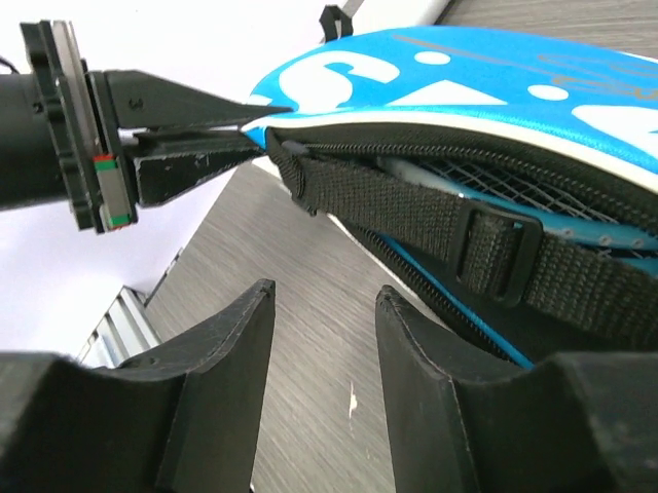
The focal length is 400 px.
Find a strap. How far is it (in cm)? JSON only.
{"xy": [499, 252], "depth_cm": 9.8}
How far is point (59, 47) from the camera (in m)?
0.143
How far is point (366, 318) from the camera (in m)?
0.297
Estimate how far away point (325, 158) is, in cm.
14.1
